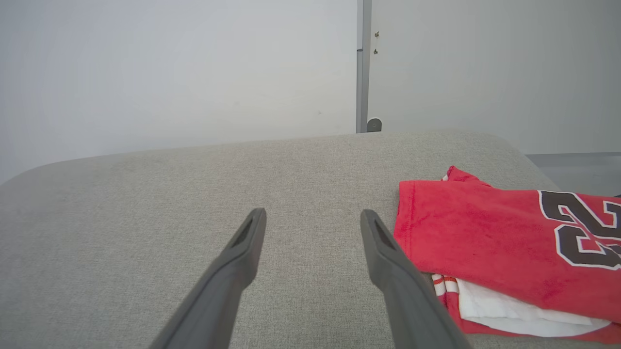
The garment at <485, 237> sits 0.233 m from the camera.
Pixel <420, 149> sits 0.403 m from the camera.
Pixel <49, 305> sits 0.250 m from the camera.
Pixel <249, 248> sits 0.085 m from the camera.
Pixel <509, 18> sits 0.582 m from the camera.
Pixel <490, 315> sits 0.189 m from the camera.
